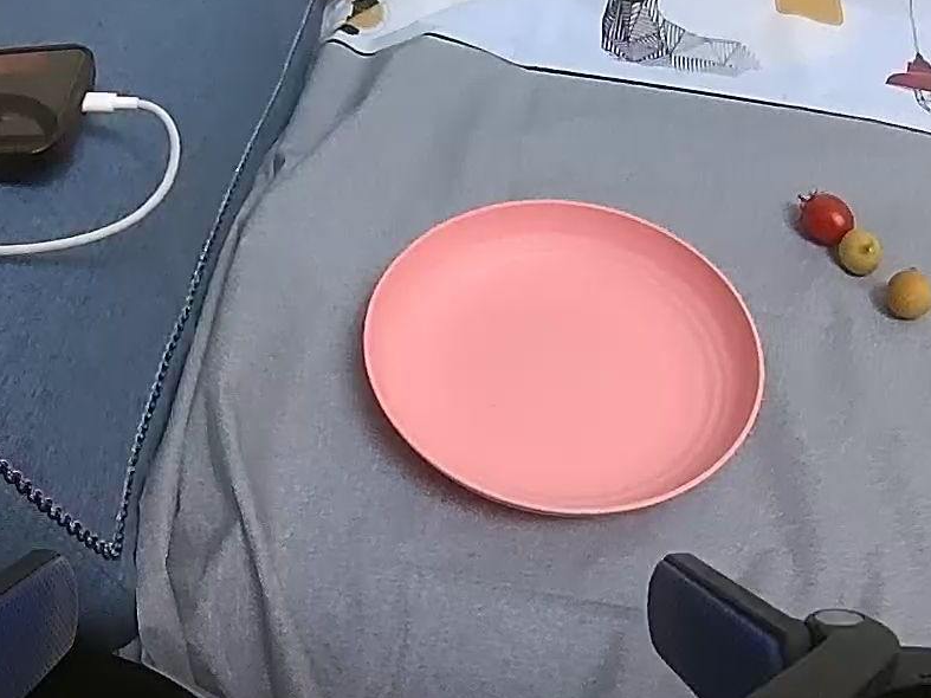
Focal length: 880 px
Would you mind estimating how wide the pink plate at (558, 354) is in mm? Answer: ~199 mm
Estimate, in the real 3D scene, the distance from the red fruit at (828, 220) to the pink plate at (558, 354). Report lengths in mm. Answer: ~205 mm
